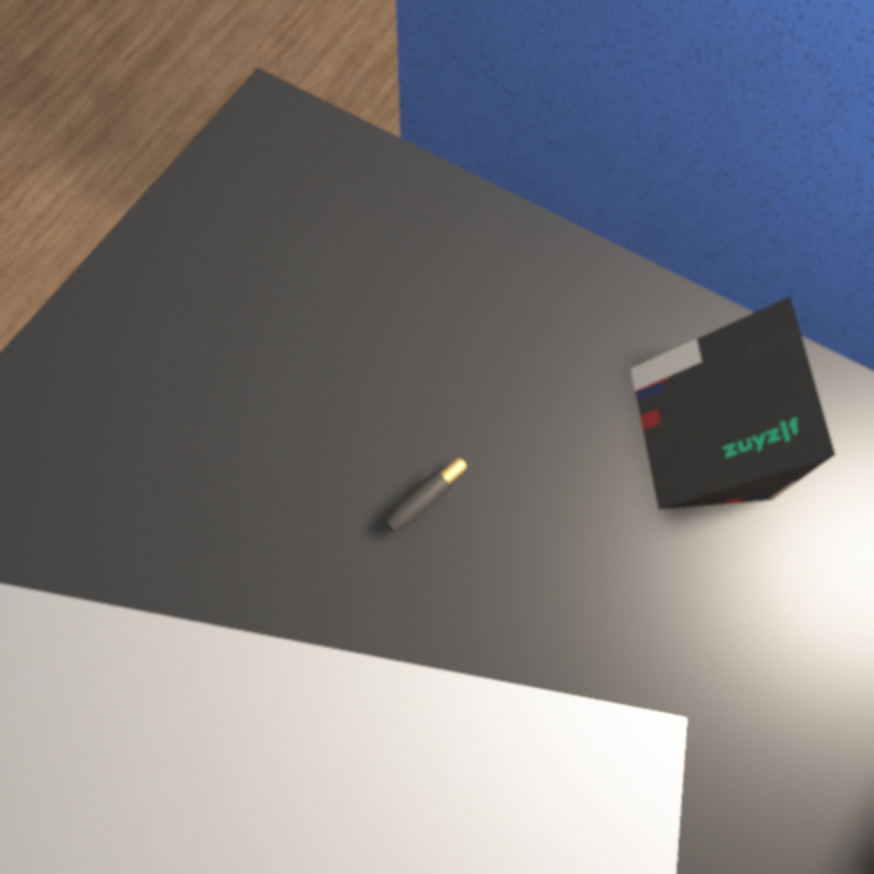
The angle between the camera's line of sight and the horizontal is 69 degrees.
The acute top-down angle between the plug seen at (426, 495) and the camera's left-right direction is 43 degrees.
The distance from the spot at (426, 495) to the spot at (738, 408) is 0.123 m.
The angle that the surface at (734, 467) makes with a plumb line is 41 degrees.
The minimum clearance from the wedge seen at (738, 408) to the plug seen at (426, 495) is 0.075 m.
